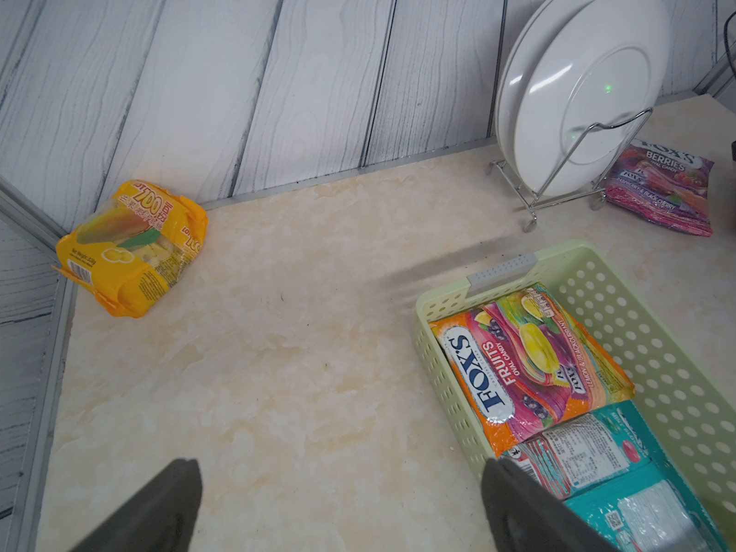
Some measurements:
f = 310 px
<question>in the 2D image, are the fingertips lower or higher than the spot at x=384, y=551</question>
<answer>The fingertips are higher in the 2D image.</answer>
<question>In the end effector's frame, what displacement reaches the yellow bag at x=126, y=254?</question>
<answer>The hand-frame displacement from the fingertips to the yellow bag at x=126, y=254 is 26.0 cm left, 4.7 cm down and 30.6 cm forward.</answer>
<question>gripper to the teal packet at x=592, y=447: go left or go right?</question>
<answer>Should be right.</answer>
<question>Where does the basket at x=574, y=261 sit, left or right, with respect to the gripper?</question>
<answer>Right.</answer>
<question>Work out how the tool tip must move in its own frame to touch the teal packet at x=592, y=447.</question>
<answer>It's 24.3 cm right, 16.1 cm down and 13.3 cm forward in the gripper's frame.</answer>
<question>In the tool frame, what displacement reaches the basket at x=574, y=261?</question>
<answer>The fingertips will meet the basket at x=574, y=261 after a gripper-frame move of 26.9 cm right, 3.7 cm down and 25.8 cm forward.</answer>
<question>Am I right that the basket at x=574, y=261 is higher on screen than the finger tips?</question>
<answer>Yes.</answer>
